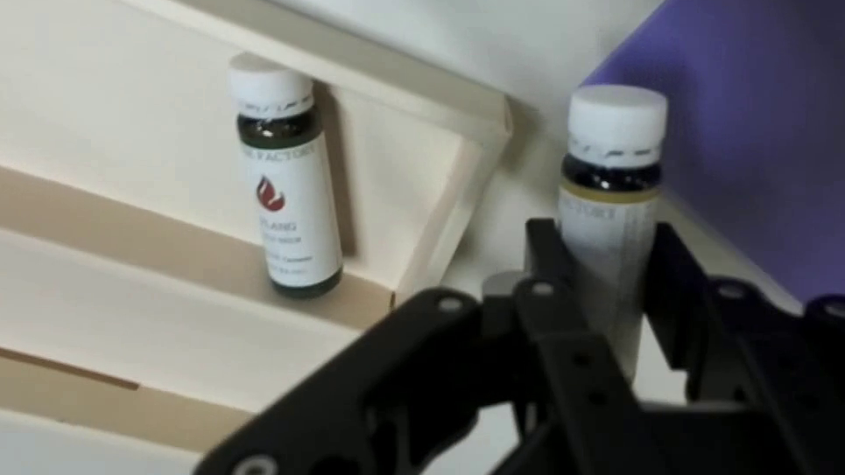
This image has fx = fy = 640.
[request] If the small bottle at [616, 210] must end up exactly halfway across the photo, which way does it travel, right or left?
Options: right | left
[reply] left
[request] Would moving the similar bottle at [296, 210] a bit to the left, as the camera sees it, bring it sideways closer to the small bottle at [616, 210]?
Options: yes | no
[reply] no
